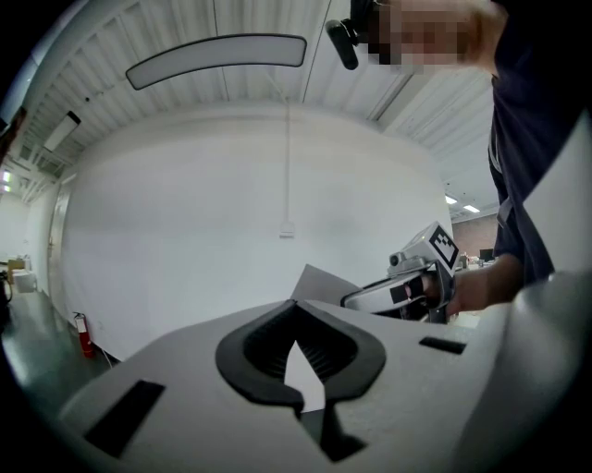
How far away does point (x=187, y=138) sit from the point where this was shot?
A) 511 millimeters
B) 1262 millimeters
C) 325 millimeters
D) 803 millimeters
D)

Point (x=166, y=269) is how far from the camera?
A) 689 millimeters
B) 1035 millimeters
A)

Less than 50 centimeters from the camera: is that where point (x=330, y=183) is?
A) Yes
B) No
B)

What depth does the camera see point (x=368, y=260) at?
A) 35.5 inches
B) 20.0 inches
A)

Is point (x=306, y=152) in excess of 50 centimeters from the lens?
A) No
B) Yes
B)

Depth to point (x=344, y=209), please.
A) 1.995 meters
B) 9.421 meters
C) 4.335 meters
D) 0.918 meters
D)

